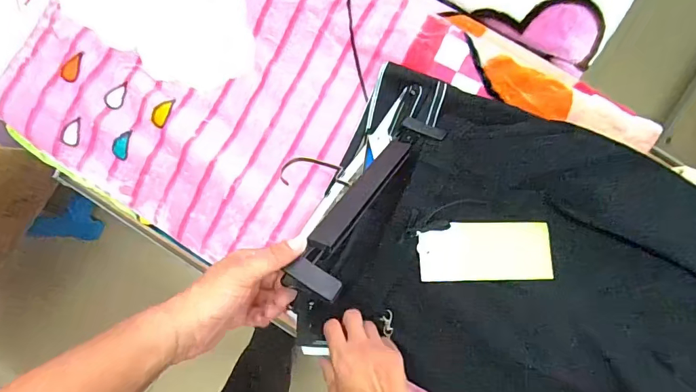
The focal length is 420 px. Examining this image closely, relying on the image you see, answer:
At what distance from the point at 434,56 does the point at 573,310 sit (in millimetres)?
385

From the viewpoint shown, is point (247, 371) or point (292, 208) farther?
point (247, 371)

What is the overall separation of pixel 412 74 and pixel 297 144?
19.0 centimetres

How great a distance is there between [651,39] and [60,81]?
54.78 inches

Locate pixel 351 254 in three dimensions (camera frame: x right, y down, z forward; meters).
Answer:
(0.004, 0.076, 0.539)

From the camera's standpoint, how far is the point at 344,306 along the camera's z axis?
534mm

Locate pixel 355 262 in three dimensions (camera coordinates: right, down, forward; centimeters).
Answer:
(0.9, 8.6, 53.7)

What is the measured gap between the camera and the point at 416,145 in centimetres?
53.2

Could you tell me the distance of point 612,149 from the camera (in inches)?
21.24

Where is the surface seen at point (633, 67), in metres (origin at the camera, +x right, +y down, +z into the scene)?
(0.812, -0.366, 1.182)

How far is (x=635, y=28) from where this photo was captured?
1.180m

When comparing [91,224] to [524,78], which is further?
[91,224]

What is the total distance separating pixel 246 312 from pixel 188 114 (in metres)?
0.344

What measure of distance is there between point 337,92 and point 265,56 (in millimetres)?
119

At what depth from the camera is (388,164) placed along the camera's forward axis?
0.493 meters

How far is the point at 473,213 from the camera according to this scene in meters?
0.531

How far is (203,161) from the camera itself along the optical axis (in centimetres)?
60.9

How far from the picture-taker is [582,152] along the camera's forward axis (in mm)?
536

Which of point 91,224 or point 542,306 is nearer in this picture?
point 542,306

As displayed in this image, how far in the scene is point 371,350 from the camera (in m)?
0.471

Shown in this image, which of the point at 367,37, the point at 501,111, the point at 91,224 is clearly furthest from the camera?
the point at 91,224

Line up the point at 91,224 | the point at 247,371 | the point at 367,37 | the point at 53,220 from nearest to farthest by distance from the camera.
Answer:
the point at 367,37 < the point at 247,371 < the point at 53,220 < the point at 91,224

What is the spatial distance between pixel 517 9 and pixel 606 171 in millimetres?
268
